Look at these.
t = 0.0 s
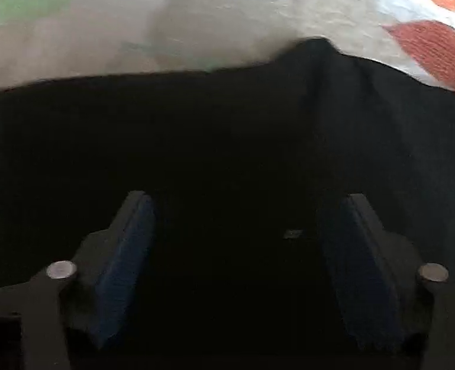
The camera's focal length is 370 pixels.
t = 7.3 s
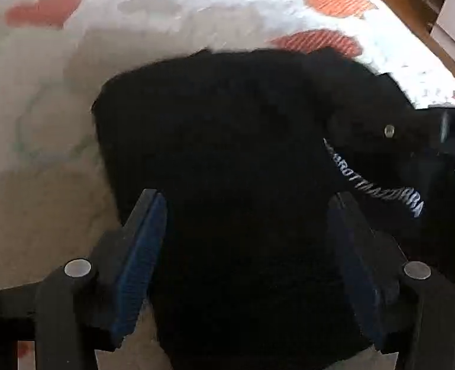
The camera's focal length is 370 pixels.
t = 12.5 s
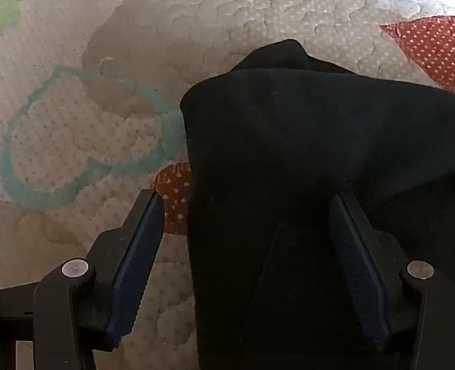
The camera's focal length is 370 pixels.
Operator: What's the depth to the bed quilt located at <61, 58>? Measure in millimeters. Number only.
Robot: 197
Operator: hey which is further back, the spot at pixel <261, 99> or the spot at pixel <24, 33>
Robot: spot at pixel <24, 33>
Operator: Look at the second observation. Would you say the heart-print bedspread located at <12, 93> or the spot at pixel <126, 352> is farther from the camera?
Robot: heart-print bedspread located at <12, 93>
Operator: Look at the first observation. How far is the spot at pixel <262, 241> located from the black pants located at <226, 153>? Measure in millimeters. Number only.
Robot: 44
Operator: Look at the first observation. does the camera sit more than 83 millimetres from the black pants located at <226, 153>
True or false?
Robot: true
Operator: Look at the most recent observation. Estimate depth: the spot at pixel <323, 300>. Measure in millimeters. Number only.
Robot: 112
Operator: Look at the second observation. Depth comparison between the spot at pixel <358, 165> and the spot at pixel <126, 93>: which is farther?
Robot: spot at pixel <126, 93>
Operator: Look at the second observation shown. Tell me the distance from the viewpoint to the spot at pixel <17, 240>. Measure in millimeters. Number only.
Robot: 182
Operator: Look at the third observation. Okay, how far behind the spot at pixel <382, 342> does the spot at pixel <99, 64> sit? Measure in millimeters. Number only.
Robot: 125
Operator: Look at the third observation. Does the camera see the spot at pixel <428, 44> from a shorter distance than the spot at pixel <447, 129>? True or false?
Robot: false
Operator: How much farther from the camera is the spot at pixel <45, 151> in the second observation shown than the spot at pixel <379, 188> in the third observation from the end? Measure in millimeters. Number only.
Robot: 47
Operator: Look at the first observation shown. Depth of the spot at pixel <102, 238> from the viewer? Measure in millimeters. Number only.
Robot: 94
